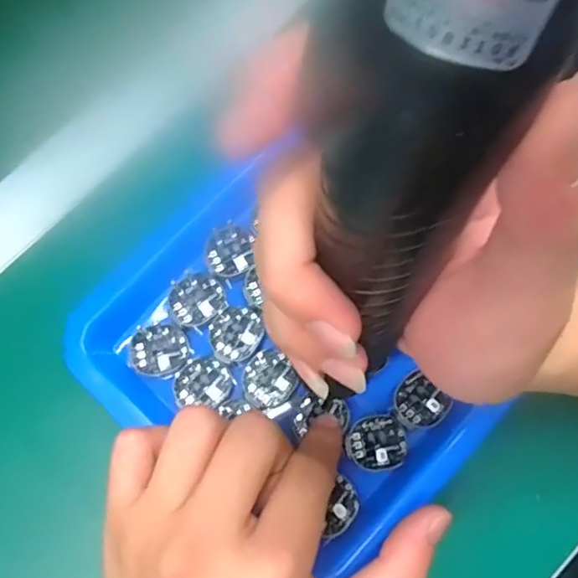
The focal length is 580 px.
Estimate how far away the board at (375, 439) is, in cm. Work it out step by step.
Endpoints: (344, 442), (407, 442)
Physical size ≈ 2.9 cm
Apparent size = 407 - 344 = 63 px
Distance = focal length × physical size / apparent size = 580 × 2.9 / 63 = 26.7 cm
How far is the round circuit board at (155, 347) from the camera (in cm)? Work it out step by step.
Endpoints: (127, 350), (191, 350)
Physical size ≈ 3.1 cm
Apparent size = 191 - 127 = 64 px
Distance = focal length × physical size / apparent size = 580 × 3.1 / 64 = 28.1 cm
